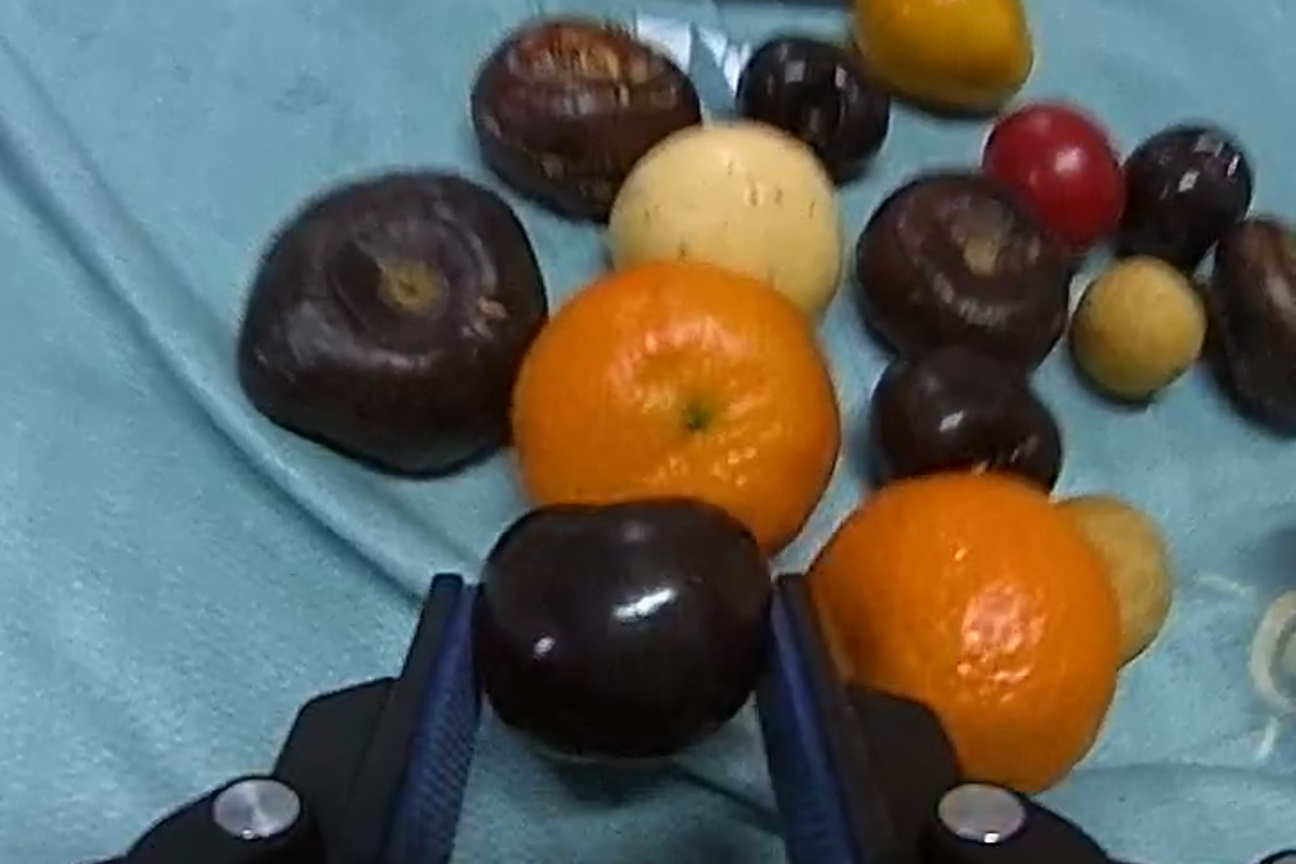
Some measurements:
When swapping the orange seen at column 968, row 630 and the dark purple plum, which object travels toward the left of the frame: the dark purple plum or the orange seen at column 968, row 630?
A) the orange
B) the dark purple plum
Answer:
A
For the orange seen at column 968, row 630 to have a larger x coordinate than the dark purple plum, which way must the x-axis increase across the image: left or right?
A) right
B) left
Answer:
A
